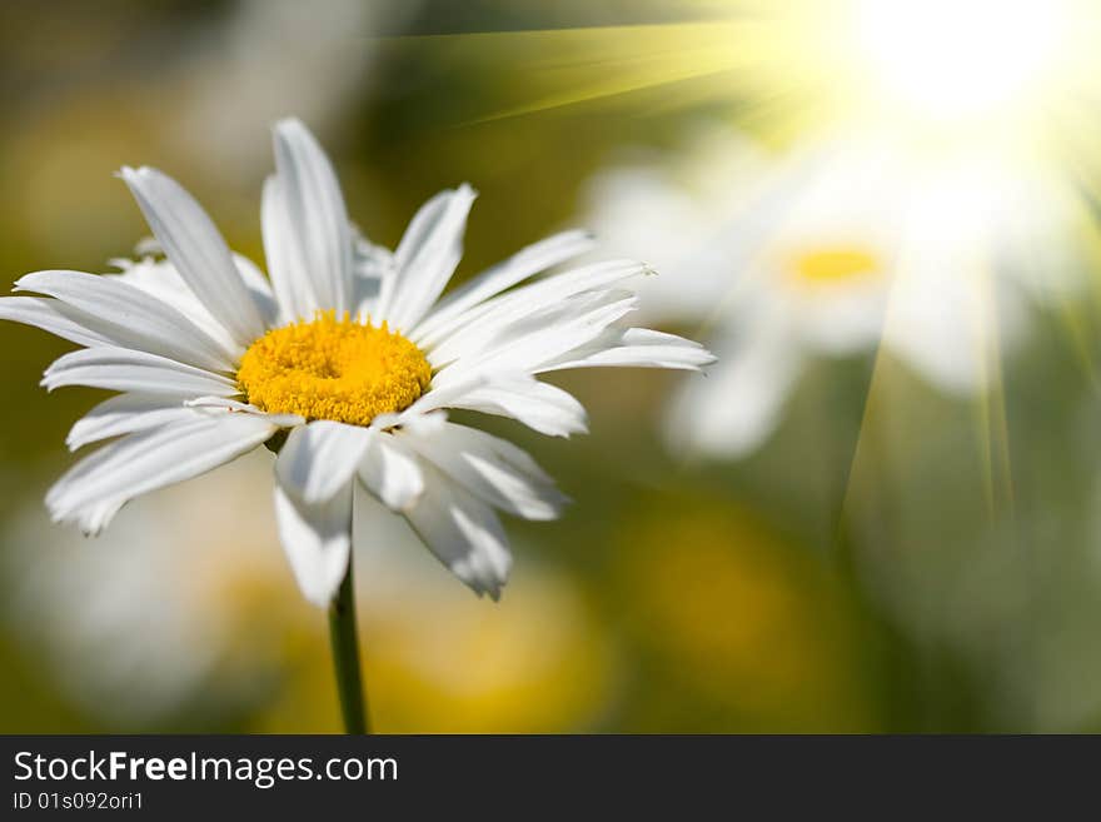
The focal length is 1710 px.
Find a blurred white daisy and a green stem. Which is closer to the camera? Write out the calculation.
Blurred white daisy: pixel (835, 265), depth ≈ 29.3 cm
Green stem: pixel (347, 657), depth ≈ 16.9 cm
Depths: 16.9 < 29.3
Answer: green stem
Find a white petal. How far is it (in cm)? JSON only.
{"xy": [149, 464], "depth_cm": 16.2}
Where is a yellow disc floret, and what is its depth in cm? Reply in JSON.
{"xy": [334, 369], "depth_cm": 18.2}
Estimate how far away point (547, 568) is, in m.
0.313
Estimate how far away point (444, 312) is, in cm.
19.9
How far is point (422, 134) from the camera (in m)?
0.404
